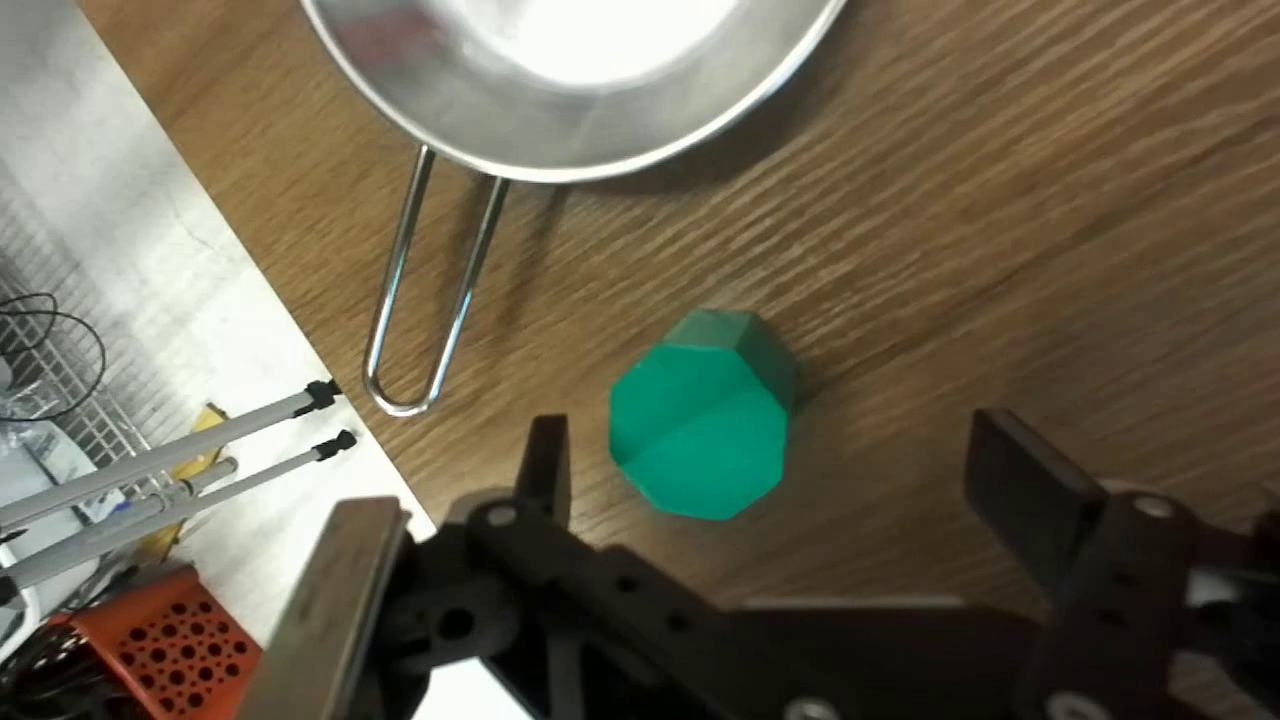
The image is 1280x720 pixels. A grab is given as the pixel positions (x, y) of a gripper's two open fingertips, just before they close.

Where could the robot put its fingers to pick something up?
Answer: [[607, 336], [828, 454]]

